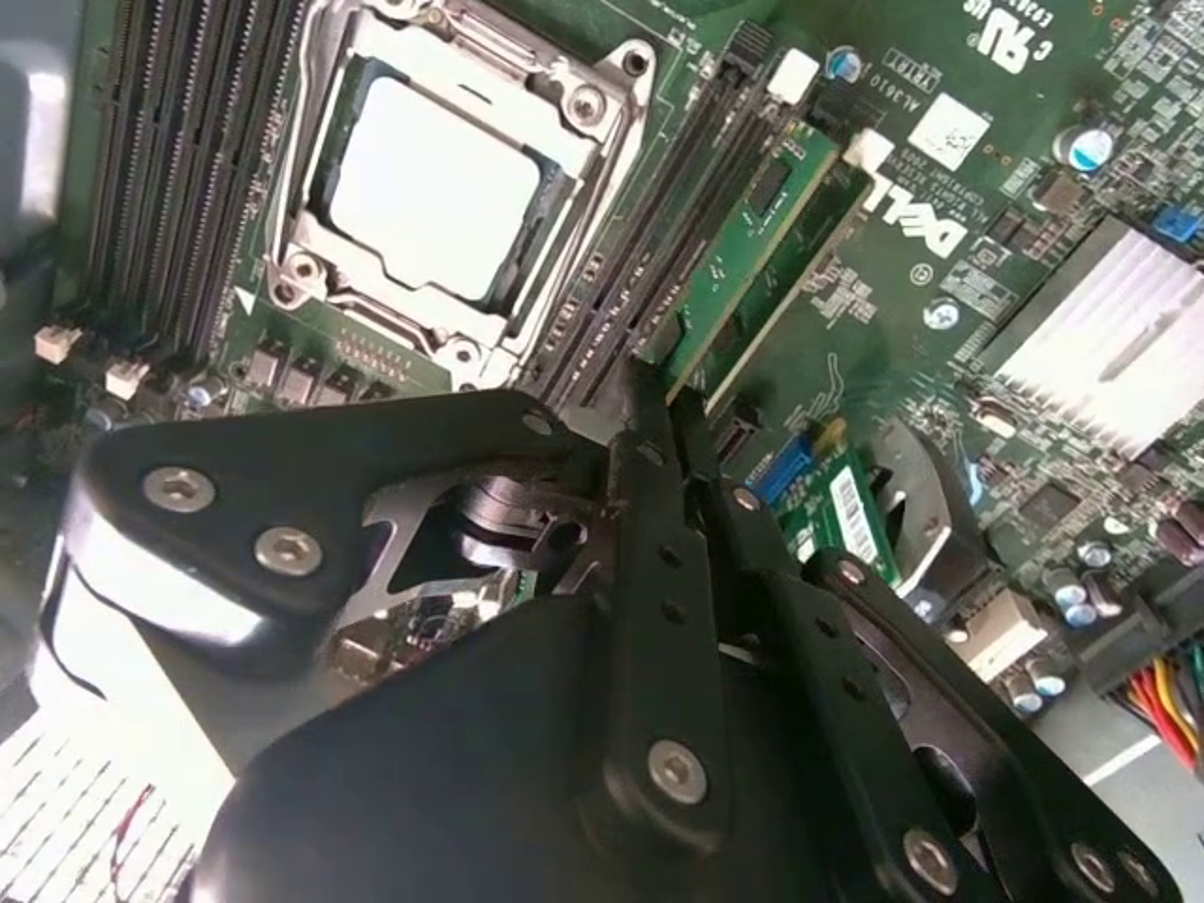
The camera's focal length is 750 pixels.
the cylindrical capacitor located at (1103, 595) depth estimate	206mm
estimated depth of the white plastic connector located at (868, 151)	148mm
